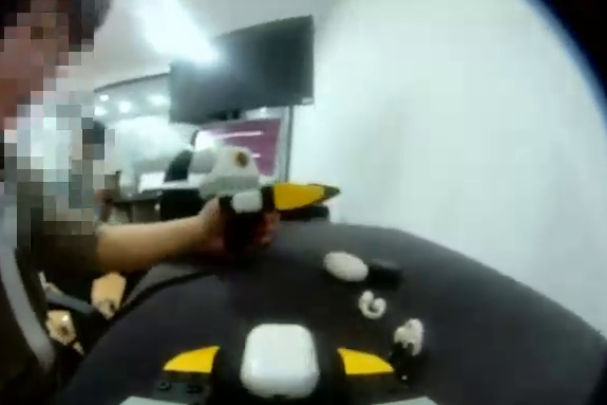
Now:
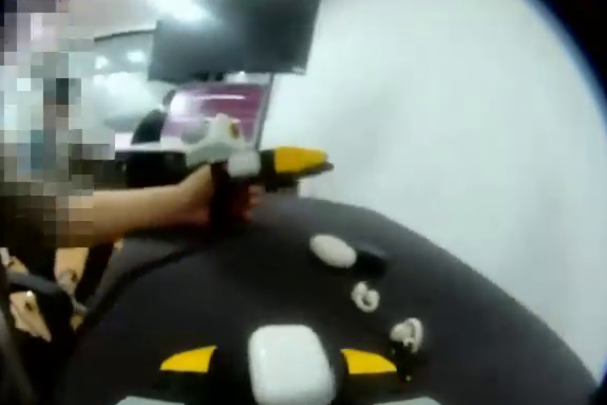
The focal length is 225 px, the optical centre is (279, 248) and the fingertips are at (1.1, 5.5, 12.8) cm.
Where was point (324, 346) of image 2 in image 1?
[314, 339]
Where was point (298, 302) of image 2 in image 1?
[305, 313]
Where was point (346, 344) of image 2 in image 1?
[344, 346]
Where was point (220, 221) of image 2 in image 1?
[236, 247]
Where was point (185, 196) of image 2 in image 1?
[200, 225]
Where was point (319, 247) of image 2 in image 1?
[331, 264]
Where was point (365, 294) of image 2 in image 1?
[371, 302]
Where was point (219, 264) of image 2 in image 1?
[234, 282]
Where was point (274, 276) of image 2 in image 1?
[285, 290]
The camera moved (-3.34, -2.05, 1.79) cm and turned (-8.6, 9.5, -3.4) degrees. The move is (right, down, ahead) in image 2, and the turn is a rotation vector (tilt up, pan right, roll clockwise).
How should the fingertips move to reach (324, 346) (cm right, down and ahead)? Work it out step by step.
In image 1: (314, 339)
Lens distortion: small
Without the rotation = (314, 339) rotated by (8.6, -9.5, 3.4) degrees = (271, 302)
Parallax in x = 271 - 324 = -53 px
Pixels from centre = 271 - 279 = -8 px
Depth = (focal length × move right - pixels from centre × move ahead) / parallax = (225 × (-3.34) - (-8) × 1.79) / (-53) = (-751.5 - (-14.32)) / (-53) = -737.18 / (-53) = 13.9 cm
Right of the camera ≈ 3.0 cm
Down from the camera ≈ 6.5 cm
Offset = (right, down, depth) - fingertips = (3.0, 6.5, 13.9) - (1.1, 5.5, 12.8) = (1.9, 1.0, 1.1) cm
Is that point where the fingertips would close? maybe
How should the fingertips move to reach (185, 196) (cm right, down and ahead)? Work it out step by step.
In image 1: (200, 225)
Lens distortion: too large to triangulate
Depth ≈ 25.9 cm
Right of the camera ≈ -11.8 cm
Down from the camera ≈ -6.6 cm
Offset = (right, down, depth) - fingertips = (-11.8, -6.6, 25.9) - (1.1, 5.5, 12.8) = (-12.9, -12.1, 13.1) cm
Is that point where the fingertips would close? no
